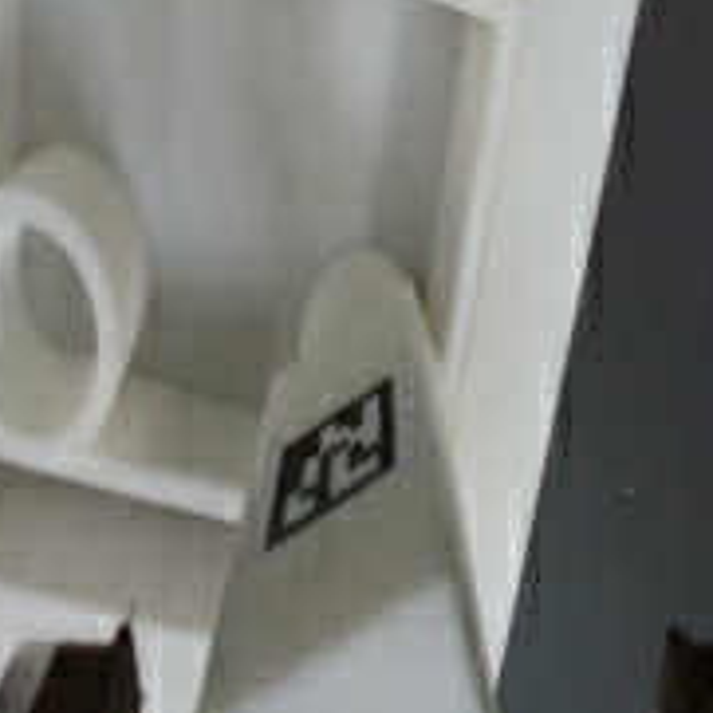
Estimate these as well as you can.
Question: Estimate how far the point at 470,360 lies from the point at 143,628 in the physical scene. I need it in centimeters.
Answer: Around 7.7 cm, point to point.

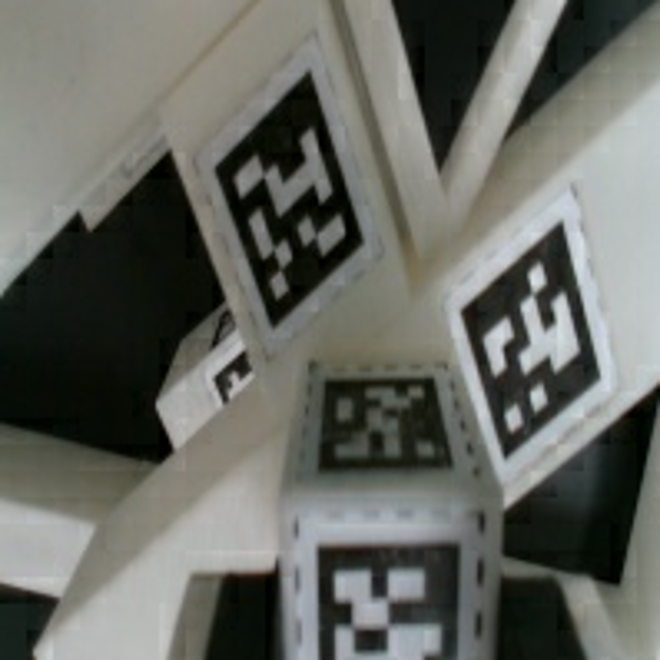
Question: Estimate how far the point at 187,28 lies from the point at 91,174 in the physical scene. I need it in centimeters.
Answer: Around 2.4 cm, point to point.

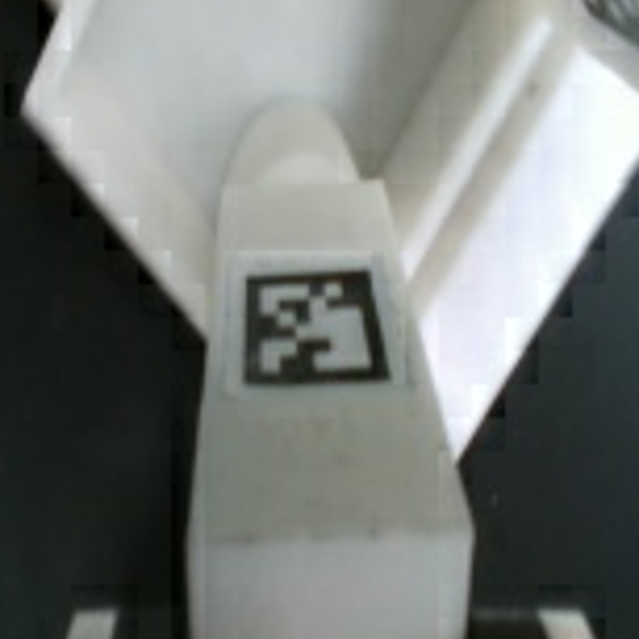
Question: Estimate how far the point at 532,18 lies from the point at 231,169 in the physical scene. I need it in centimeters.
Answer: Around 6.5 cm, point to point.

